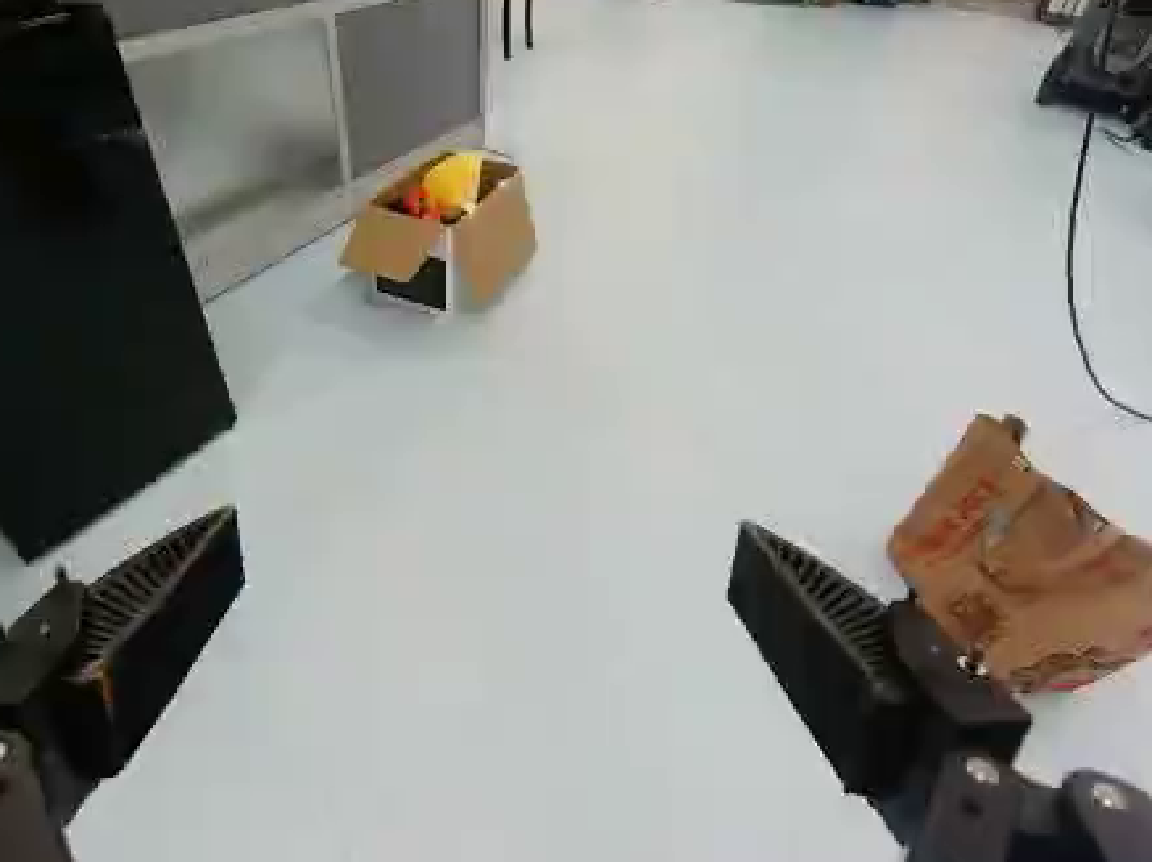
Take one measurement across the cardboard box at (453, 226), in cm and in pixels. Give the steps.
True span ~ 55.5 cm
Edges: (383, 297), (514, 166)
Span in pixels = sqrt((514 - 383)**2 + (297 - 166)**2) = 185 px
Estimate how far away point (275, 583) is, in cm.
111.7
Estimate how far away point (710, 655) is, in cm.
104.4
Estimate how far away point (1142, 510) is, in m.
1.290
